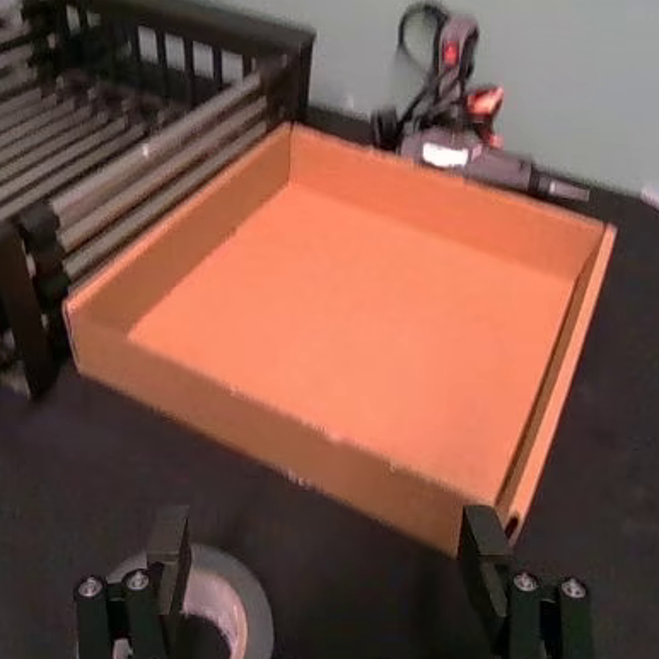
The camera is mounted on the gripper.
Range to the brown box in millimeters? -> 350 millimetres
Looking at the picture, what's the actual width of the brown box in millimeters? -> 202 millimetres
